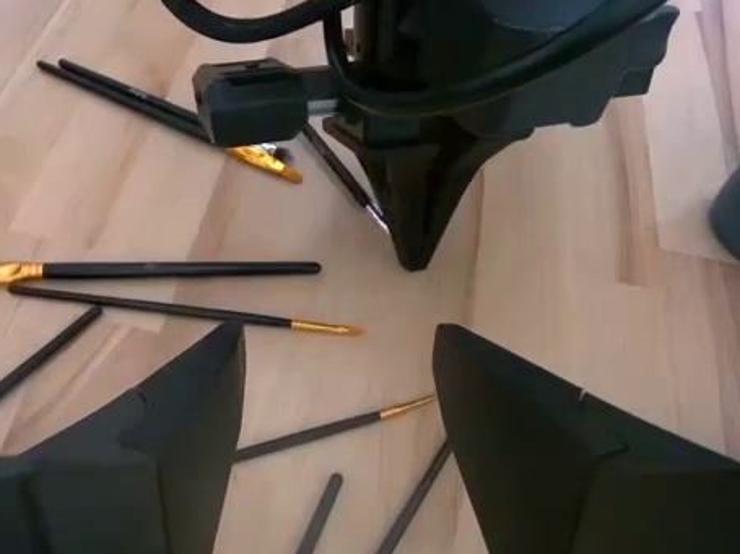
> How far do I need to slide sideways to line up with the thin dark-handled brush near (184,311)? [cm]
Estimate: 6.3 cm to the left.
> After going 7 cm forward, am I still short of the thin dark-handled brush near (184,311)?
Yes.
